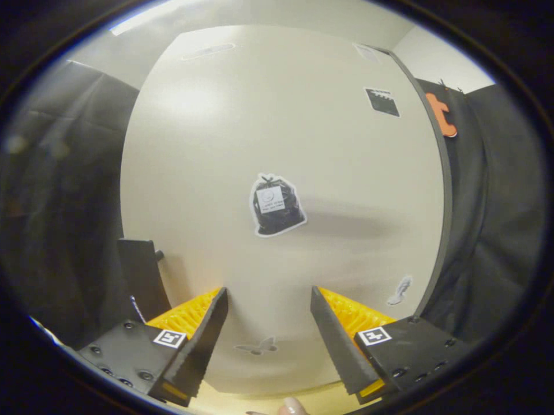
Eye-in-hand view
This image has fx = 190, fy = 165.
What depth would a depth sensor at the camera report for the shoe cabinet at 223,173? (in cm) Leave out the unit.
12.7
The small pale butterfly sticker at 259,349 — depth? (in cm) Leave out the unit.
13.5
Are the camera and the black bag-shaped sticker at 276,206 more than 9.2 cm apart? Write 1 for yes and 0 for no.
1
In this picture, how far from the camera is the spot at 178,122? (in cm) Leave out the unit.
12.2
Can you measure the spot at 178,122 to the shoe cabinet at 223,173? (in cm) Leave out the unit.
6.5
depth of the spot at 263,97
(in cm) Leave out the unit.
12.7
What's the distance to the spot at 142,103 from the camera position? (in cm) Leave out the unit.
11.7
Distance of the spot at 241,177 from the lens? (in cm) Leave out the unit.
12.9
